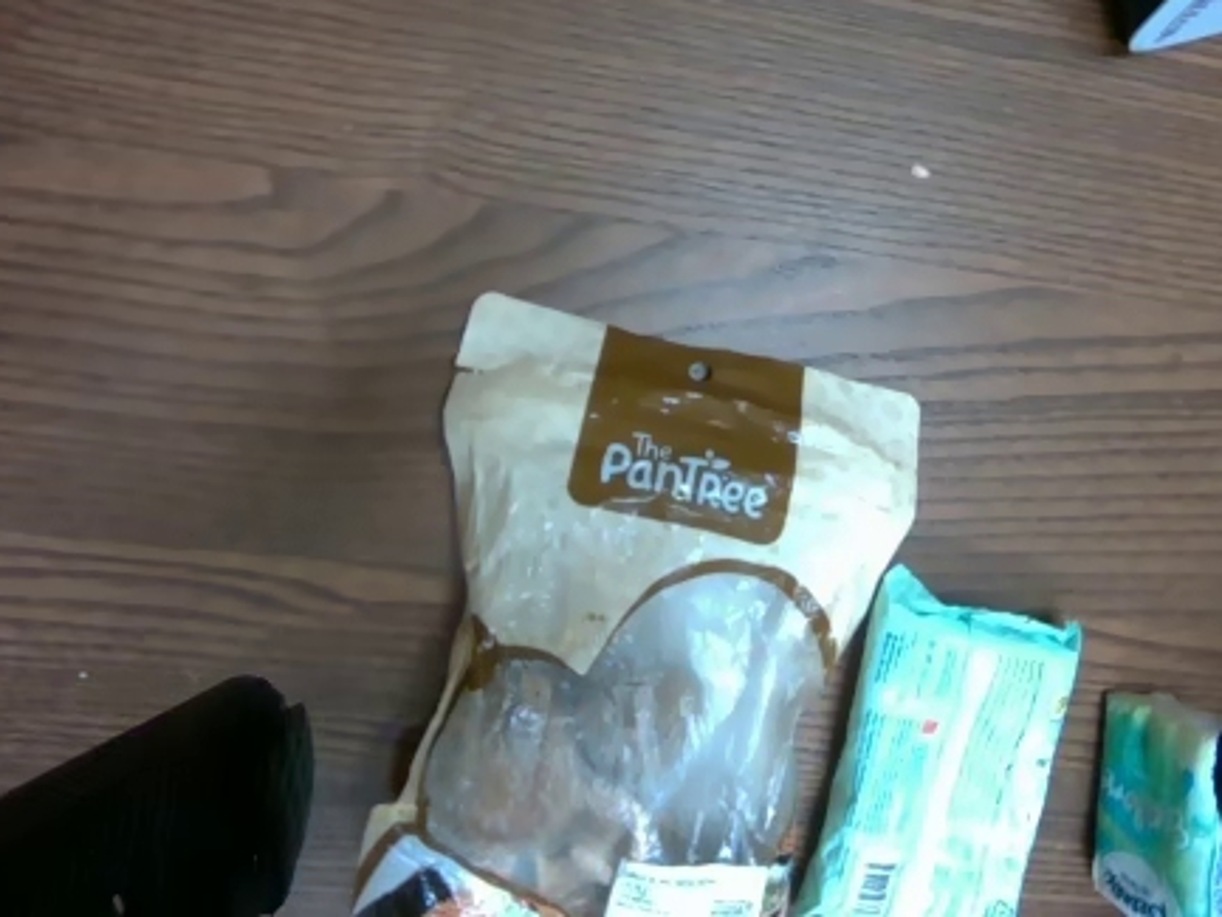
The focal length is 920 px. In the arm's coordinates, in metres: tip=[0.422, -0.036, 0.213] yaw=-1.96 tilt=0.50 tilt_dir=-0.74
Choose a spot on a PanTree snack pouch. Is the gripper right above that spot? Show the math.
PanTree snack pouch: pixel (690, 478)
Going straight down, the gripper lands at: (617, 528)
Offset right in the image ≈ 0.023 m
Offset up in the image ≈ 0.015 m
Image right, in the arm's axes = (cos(yaw), sin(yaw)) = (cos(-1.96), sin(-1.96)) = (-0.379, -0.925)
Image up, in the arm's axes = (-sin(yaw), cos(yaw)) = (0.925, -0.379)
Move = offset right × image right + offset up × image up = 0.023 × (-0.379, -0.925) + 0.015 × (0.925, -0.379) = (0.005, -0.027) m
Goal = tip + move = (0.422, -0.036) + (0.005, -0.027) = (0.427, -0.063) m
Distance to move = √(0.005² + (-0.027)²) = 0.027 m
Lined up (within 0.02 m)? 0.027 ≥ 0.02, so no
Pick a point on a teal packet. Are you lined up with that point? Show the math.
Teal packet: pixel (941, 780)
Going straight down, the gripper lands at: (617, 528)
Offset right in the image ≈ 0.110 m
Offset up in the image ≈ -0.087 m
Image right, in the arm's axes = (cos(yaw), sin(yaw)) = (cos(-1.96), sin(-1.96)) = (-0.379, -0.925)
Image up, in the arm's axes = (-sin(yaw), cos(yaw)) = (0.925, -0.379)
Move = offset right × image right + offset up × image up = 0.110 × (-0.379, -0.925) + (-0.087) × (0.925, -0.379) = (-0.122, -0.069) m
Goal = tip + move = (0.422, -0.036) + (-0.122, -0.069) = (0.300, -0.105) m
Distance to move = √((-0.122)² + (-0.069)²) = 0.140 m
Lined up (within 0.02 m)? 0.140 ≥ 0.02, so no
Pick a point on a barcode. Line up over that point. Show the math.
Barcode: pixel (879, 873)
Going straight down, the gripper lands at: (617, 528)
Offset right in the image ≈ 0.089 m
Offset up in the image ≈ -0.117 m
Image right, in the arm's axes = (cos(yaw), sin(yaw)) = (cos(-1.96), sin(-1.96)) = (-0.379, -0.925)
Image up, in the arm's axes = (-sin(yaw), cos(yaw)) = (0.925, -0.379)
Move = offset right × image right + offset up × image up = 0.089 × (-0.379, -0.925) + (-0.117) × (0.925, -0.379) = (-0.142, -0.038) m
Goal = tip + move = (0.422, -0.036) + (-0.142, -0.038) = (0.280, -0.074) m
Distance to move = √((-0.142)² + (-0.038)²) = 0.147 m
Lined up to begin with (within 0.02 m)? 0.147 ≥ 0.02, so no
